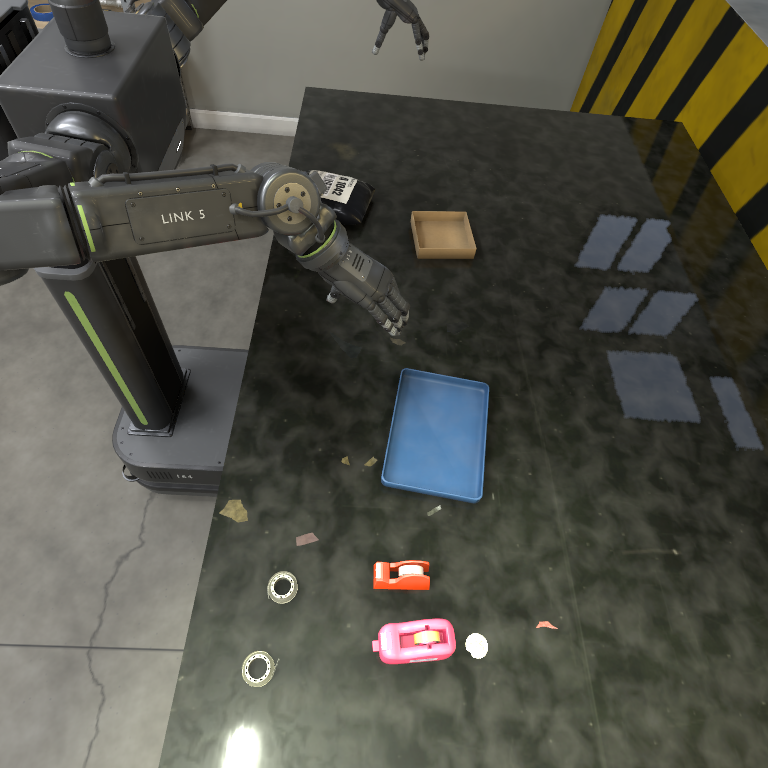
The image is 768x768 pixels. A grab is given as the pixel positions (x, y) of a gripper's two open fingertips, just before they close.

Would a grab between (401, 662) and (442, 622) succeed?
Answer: No

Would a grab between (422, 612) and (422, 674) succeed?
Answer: Yes

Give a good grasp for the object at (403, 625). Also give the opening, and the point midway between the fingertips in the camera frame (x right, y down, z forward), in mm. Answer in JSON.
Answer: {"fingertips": [[414, 615], [418, 670]], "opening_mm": 70, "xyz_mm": [45, 359, 715]}

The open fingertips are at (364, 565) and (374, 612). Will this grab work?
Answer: No

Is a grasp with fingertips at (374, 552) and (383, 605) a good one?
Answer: Yes

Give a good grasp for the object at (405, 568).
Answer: [[403, 557], [403, 592]]

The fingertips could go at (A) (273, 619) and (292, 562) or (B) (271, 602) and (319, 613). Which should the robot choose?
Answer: A

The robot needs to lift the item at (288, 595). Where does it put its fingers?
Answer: [[264, 586], [303, 591]]

